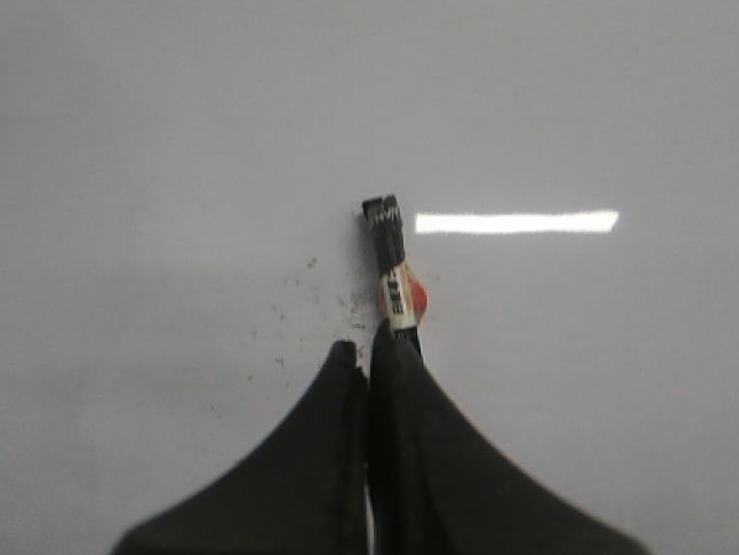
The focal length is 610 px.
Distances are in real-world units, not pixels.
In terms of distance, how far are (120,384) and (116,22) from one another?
0.225 meters

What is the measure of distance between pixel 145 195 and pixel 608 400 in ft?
1.044

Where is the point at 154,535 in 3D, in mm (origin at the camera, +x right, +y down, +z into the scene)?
(-19, 23, 56)

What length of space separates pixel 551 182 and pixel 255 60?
0.201m

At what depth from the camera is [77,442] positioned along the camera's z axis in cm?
39.1

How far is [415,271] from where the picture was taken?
1.263ft

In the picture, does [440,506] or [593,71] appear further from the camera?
[593,71]

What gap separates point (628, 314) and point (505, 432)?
0.353ft

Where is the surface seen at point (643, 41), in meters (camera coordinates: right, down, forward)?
(0.172, -0.148, 0.375)

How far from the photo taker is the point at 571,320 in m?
0.385

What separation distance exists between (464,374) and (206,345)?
0.539 feet

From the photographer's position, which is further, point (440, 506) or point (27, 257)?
point (27, 257)

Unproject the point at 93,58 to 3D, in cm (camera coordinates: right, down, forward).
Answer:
(-17.1, -13.6, 37.5)

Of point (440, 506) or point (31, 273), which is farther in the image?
point (31, 273)

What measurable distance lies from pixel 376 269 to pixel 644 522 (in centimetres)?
23.1

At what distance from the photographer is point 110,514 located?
1.292 ft

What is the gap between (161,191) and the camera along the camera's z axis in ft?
1.249

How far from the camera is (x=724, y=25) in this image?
374 mm

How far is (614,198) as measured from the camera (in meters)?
0.381

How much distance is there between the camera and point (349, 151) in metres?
0.380

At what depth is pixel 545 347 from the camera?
0.386 meters
